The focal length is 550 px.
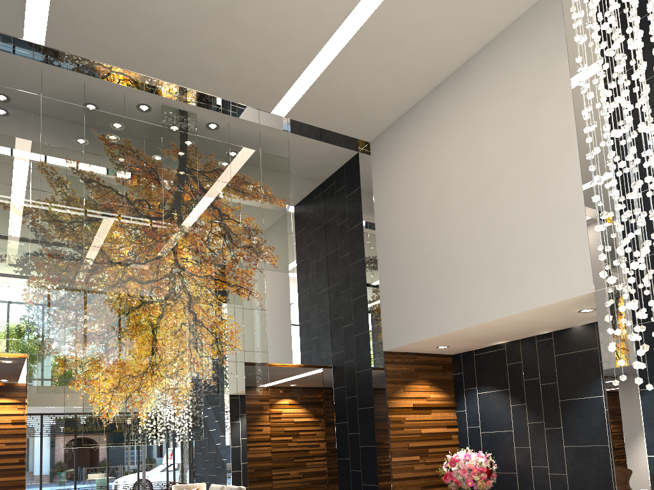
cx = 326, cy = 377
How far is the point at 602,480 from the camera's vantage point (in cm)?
630

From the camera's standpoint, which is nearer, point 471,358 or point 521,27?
point 521,27

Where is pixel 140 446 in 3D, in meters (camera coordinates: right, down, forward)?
(-2.44, 0.90, 7.20)

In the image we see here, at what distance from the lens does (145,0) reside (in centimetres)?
540

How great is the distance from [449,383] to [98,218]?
5.26 metres

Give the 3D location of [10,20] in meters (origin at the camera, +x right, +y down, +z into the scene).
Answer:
(-3.19, -3.60, 5.55)

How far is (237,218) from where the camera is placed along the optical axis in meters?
7.34

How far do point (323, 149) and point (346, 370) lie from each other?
11.0ft

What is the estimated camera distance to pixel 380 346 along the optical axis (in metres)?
7.81

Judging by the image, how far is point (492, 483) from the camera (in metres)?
7.67

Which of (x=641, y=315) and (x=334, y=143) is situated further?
(x=334, y=143)

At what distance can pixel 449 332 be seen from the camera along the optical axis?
6631 millimetres

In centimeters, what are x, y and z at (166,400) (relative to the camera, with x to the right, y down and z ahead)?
(-190, 28, 653)

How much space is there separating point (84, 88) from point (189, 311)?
2.86 m

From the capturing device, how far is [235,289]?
283 inches

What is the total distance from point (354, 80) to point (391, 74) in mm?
444

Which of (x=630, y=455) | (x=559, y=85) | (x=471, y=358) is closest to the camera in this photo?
(x=630, y=455)

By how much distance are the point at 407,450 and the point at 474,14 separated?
5.23 meters

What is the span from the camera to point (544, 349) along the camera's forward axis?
700cm

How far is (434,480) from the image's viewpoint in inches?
312

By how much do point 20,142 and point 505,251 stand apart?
545 centimetres

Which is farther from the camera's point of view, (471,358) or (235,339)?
(471,358)

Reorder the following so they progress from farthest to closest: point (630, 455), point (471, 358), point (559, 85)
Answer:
point (471, 358) → point (559, 85) → point (630, 455)
